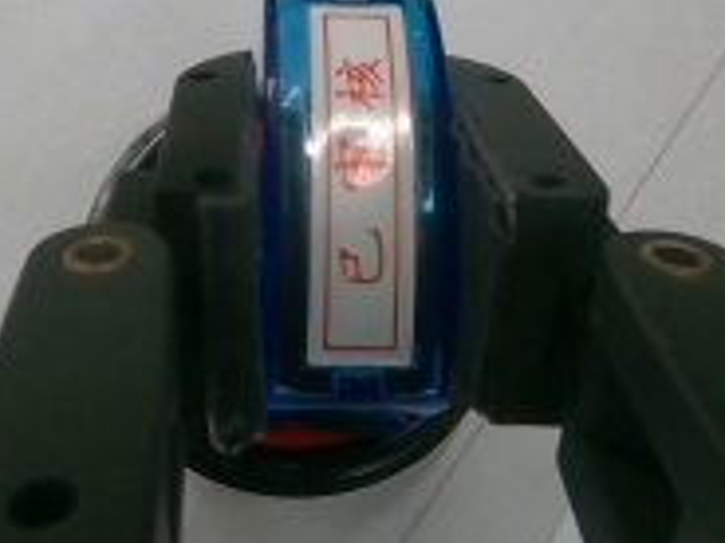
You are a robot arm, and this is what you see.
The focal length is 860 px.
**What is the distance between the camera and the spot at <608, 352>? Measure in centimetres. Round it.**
8 cm.

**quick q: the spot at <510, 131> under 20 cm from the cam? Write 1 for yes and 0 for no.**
1

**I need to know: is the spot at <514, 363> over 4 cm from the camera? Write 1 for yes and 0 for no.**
1

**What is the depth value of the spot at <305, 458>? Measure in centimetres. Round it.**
13 cm.

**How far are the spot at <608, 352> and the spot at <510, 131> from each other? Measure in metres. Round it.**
0.03 m.

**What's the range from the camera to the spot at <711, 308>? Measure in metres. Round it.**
0.08 m.

